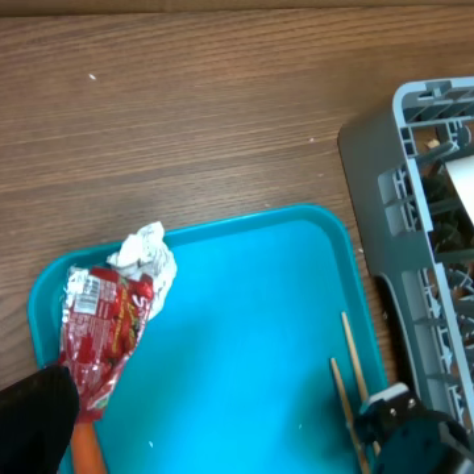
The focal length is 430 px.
<question>Would turning the camera to the right make the red snack wrapper drift toward the edge of the frame?
[1] no
[2] yes</question>
<answer>2</answer>
<question>If someone accidentally deleted half the image and the red snack wrapper vanished, which half went, left or right?
[1] left
[2] right</question>
<answer>1</answer>
